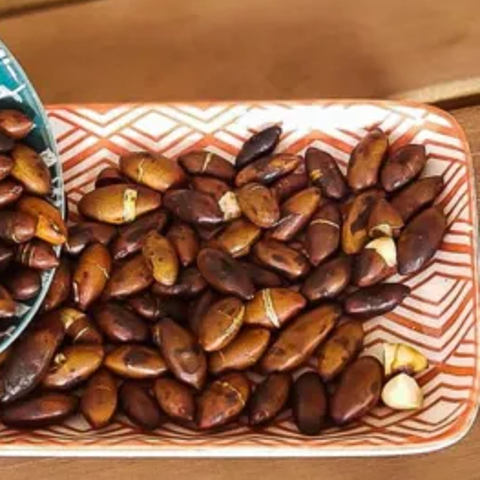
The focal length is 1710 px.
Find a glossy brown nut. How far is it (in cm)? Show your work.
Position in the image: (31, 358)
Edges: (2, 402), (57, 316)
Size in the image = sqrt((57 - 2)^2 + (402 - 316)^2) = 102 px
Physical size: about 3.7 cm
Distance from the camera = focal length * physical size / size in the image = 1710 * 3.7 / 102 = 62.0 cm
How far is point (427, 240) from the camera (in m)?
0.631
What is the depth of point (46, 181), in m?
0.634
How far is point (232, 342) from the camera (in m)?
0.621
